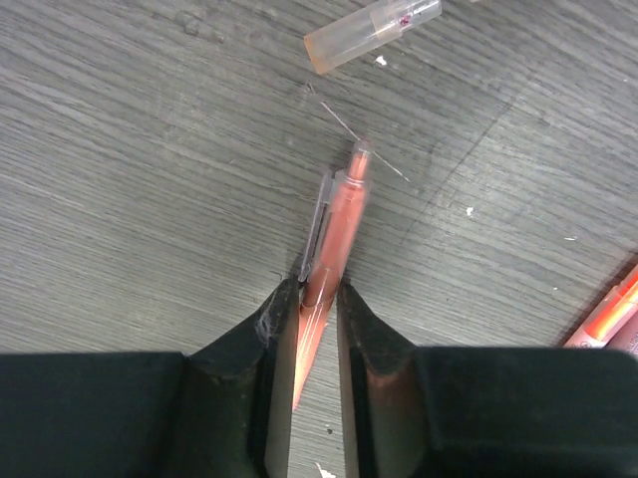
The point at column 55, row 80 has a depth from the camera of 11 cm.
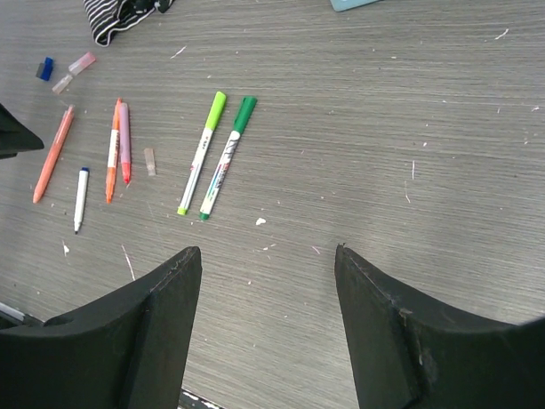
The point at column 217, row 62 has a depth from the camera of 41 cm.
